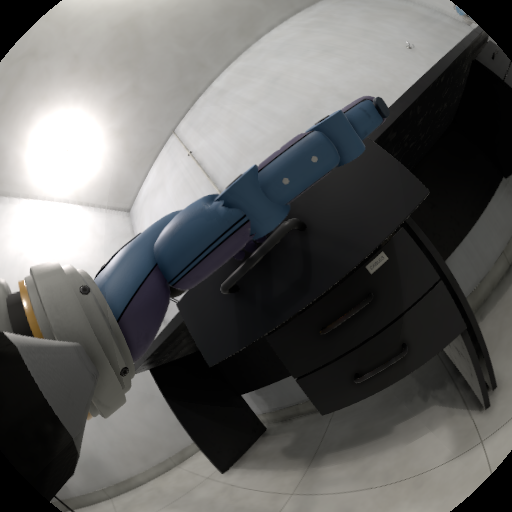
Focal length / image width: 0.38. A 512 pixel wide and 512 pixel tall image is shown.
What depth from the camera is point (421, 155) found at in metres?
0.53

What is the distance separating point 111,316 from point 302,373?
0.44 metres

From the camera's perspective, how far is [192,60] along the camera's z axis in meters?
1.13

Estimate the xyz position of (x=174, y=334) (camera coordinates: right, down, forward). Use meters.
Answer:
(-0.240, 0.231, 0.504)

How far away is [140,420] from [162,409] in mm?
213

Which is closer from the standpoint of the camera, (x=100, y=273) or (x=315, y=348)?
(x=100, y=273)

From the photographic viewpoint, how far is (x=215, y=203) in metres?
0.07

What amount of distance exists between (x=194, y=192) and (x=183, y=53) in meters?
1.50

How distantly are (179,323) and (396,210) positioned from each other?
0.51m

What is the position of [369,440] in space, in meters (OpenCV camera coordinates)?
(0.405, 0.659, 0.375)

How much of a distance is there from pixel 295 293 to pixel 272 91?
5.049 ft

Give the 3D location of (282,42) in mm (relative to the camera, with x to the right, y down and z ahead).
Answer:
(253, -2037, 1016)

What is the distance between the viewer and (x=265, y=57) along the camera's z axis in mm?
1114

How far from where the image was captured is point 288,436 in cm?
72.0

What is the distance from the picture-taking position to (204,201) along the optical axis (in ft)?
0.23

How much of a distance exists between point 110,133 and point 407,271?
2.40m

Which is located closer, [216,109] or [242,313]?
[242,313]

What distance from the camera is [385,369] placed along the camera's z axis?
0.28 m

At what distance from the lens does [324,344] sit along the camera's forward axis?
1.175 feet

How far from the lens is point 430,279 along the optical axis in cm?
25.4

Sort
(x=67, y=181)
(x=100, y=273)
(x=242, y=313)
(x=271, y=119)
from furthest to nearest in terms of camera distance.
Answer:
(x=67, y=181)
(x=271, y=119)
(x=242, y=313)
(x=100, y=273)

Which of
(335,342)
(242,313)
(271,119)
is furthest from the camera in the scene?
(271,119)

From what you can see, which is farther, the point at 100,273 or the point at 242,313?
the point at 242,313
